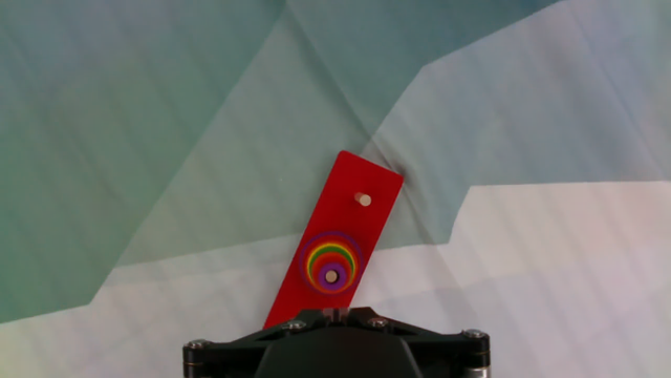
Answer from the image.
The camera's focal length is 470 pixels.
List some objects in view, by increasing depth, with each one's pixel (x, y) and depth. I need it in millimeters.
1. rainbow stacking ring: [330, 263]; 344 mm
2. red wooden peg board: [359, 195]; 380 mm

